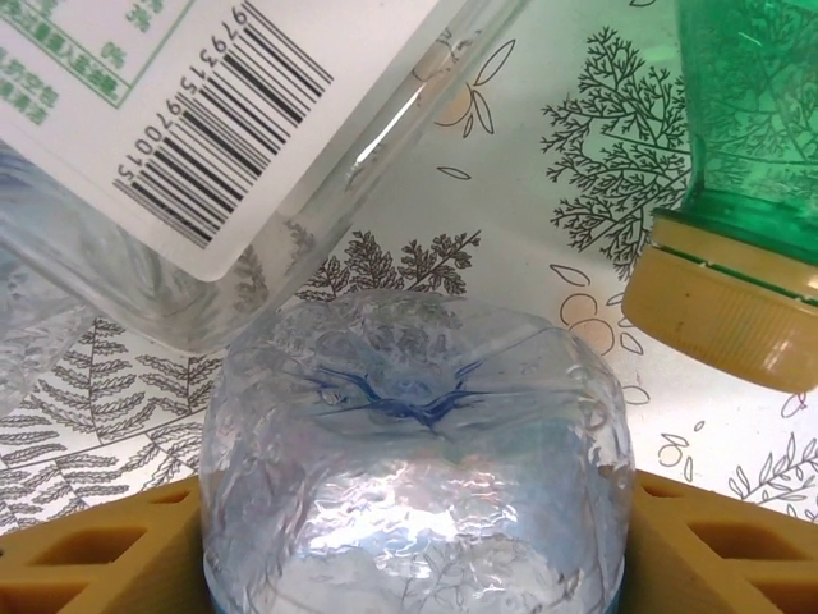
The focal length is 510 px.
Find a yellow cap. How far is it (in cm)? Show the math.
Pixel: (745, 329)
Endpoints: (713, 365), (751, 246)
Apparent span = sqrt((751 - 713)^2 + (365 - 246)^2) = 125 px
Physical span: about 1.7 cm
Depth = focal length * physical span / apparent span = 510 * 1.7 / 125 = 6.9 cm
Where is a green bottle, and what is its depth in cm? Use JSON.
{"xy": [722, 288], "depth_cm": 6.6}
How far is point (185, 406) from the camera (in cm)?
11.7
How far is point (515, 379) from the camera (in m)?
0.077
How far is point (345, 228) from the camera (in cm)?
10.5
